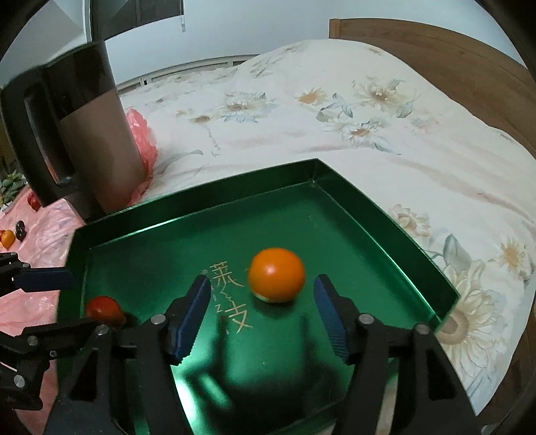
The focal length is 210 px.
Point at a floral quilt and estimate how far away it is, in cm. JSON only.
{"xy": [401, 128], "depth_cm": 33.6}
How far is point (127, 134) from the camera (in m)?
0.215
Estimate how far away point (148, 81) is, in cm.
132.7
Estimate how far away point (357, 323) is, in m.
0.071
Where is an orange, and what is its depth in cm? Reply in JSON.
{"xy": [276, 274], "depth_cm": 12.4}
